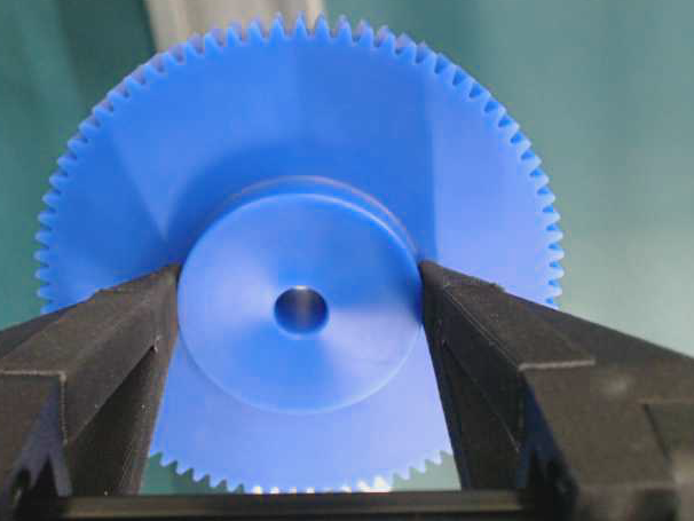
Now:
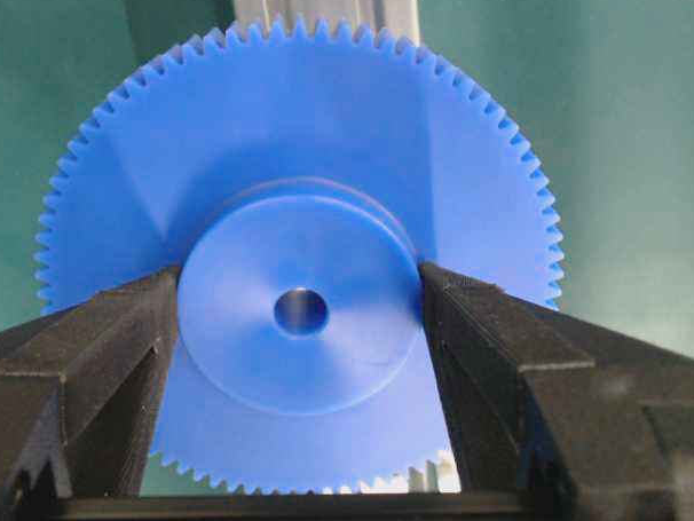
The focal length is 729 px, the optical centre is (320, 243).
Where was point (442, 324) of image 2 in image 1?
on the gripper
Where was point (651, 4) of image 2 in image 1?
[551, 3]
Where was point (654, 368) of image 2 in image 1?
on the gripper
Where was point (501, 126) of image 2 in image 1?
moved
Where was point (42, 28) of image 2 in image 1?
out of view
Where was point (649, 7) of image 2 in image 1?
[551, 6]
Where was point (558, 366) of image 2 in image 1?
on the gripper
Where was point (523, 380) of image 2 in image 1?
on the gripper
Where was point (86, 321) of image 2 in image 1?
on the gripper
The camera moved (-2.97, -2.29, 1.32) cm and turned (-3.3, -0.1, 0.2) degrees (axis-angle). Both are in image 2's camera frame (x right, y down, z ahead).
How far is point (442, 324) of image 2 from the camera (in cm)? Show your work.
In image 1: it moves with the camera, so can't triangulate
Depth ~ 13.8 cm
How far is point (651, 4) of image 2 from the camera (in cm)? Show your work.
In image 1: (551, 3)
Lens distortion: small
Corrected for the turn = (551, 3) rotated by (3.3, 0.1, -0.2) degrees = (556, -45)
Parallax in x = 556 - 651 = -95 px
Pixels from centre = 556 - 320 = 236 px
Depth = (focal length * move right - pixels from centre * move ahead) / parallax = (729 * (-2.97) - 236 * 1.32) / (-95) = (-2165.13 - 311.52) / (-95) = -2476.65 / (-95) = 26.1 cm
